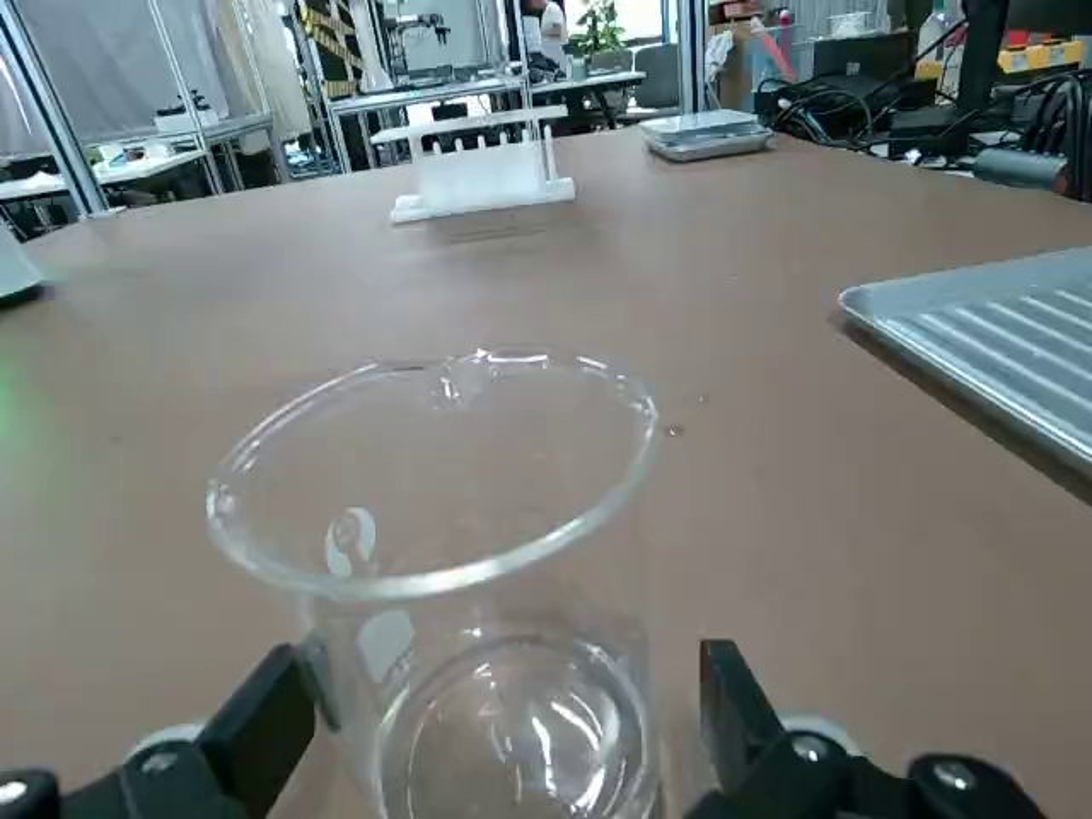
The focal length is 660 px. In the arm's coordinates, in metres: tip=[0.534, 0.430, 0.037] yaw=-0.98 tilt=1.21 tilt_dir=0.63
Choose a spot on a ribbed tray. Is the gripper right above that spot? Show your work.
Ribbed tray: at (1002, 328)
Spot straight below the gripper: (529, 728)
Offset right in the picture ~ 0.240 m
Offset up in the picture ~ 0.205 m
Picture right, in the arm's axes = (cos(yaw), sin(yaw)) = (cos(-0.98), sin(-0.98)) = (0.557, -0.830)
Picture up, in the arm's axes = (-sin(yaw), cos(yaw)) = (0.830, 0.557)
Move = offset right * picture right + offset up * picture up = 0.240 * (0.557, -0.830) + 0.205 * (0.830, 0.557) = (0.304, -0.085) m
Goal = tip + move = (0.534, 0.430) + (0.304, -0.085) = (0.838, 0.345) m
Distance to move = sqrt(0.304**2 + (-0.085)**2) = 0.316 m
Lined up (within 0.02 m)? 0.316 >= 0.02, so no
